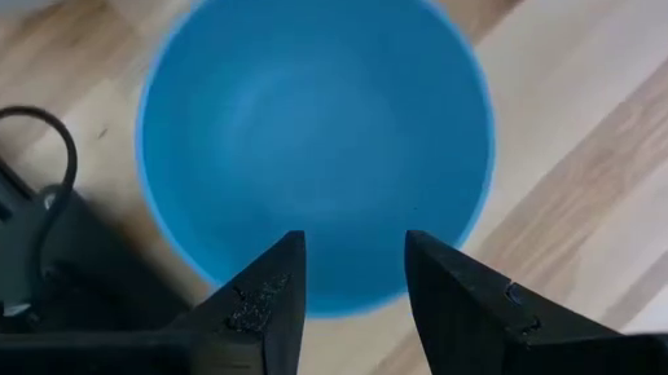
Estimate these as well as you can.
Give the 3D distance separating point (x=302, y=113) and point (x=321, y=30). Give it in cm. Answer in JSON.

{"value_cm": 4.9}

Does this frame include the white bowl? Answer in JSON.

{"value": false}

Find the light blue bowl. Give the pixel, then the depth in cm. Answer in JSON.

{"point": [315, 135], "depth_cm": 24.6}

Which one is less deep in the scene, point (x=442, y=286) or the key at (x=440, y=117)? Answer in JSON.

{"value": null}

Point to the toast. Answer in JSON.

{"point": null}

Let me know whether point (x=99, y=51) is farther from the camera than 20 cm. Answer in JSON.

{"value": true}

